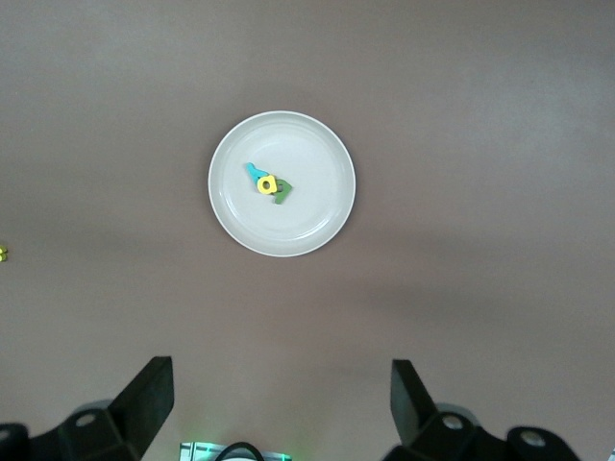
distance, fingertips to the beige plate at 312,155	38.3cm
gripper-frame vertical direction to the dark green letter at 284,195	up
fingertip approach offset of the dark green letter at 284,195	36.8cm
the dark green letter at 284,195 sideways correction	2.1cm left
